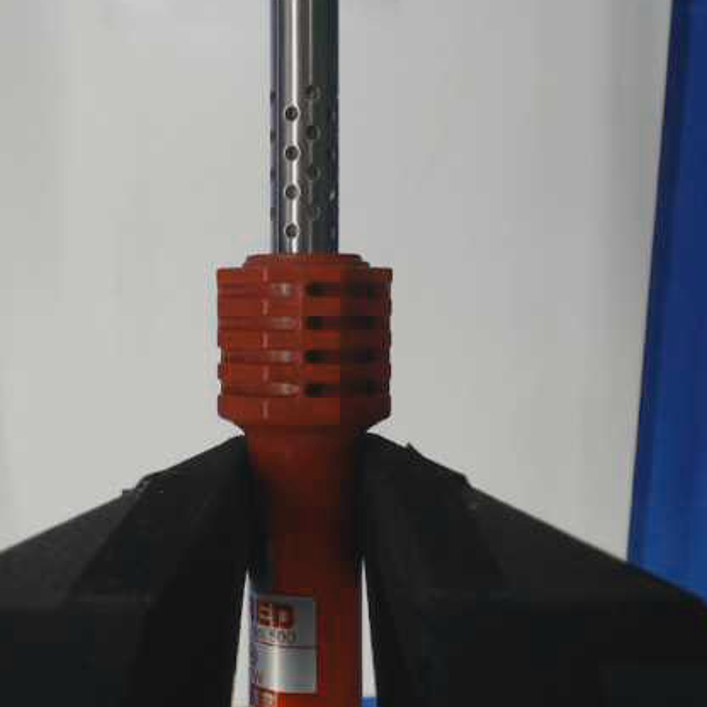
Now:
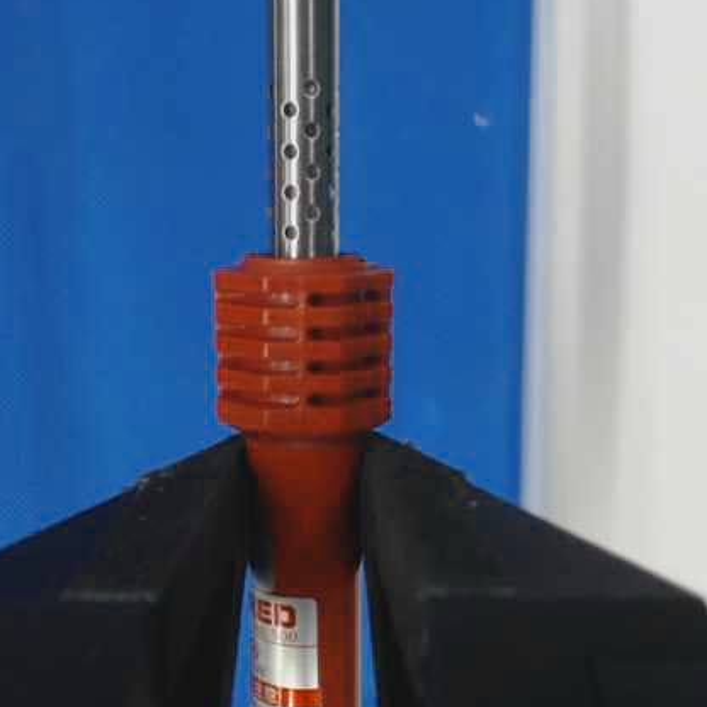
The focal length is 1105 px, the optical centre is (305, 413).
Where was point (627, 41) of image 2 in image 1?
out of view
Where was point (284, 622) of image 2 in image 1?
moved
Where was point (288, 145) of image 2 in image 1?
moved
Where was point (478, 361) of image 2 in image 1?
out of view
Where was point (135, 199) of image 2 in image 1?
out of view
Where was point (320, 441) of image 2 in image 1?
moved
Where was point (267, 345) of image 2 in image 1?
moved
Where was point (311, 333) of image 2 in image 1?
moved
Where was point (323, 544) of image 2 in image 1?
moved
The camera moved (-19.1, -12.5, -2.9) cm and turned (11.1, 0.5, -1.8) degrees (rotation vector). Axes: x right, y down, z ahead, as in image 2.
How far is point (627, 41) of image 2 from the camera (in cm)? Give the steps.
In image 1: out of view, so can't triangulate
Depth by eye ~ 28.4 cm
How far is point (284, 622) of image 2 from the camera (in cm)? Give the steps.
In image 1: it moved, so can't triangulate
Depth by eye ~ 15.3 cm
